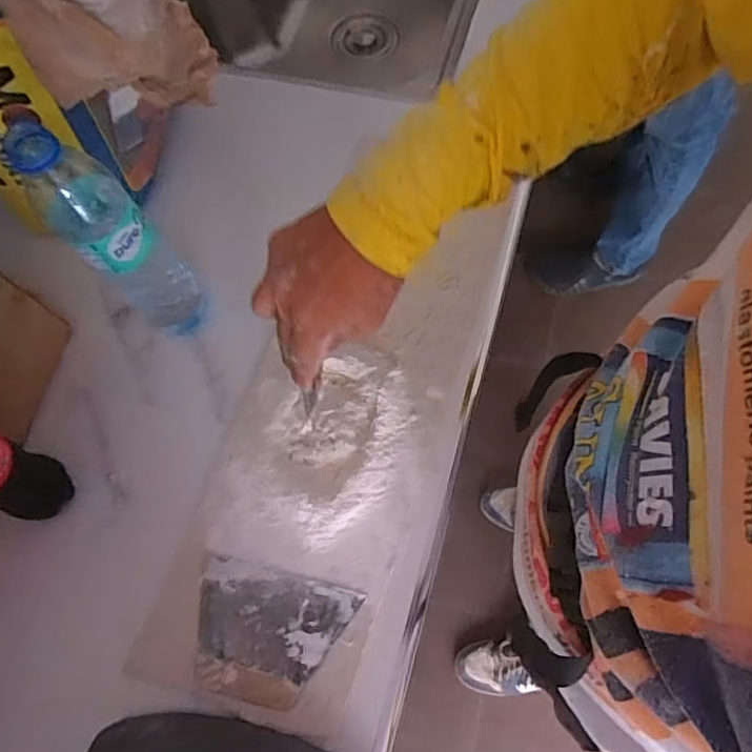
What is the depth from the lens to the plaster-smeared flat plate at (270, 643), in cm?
50.2
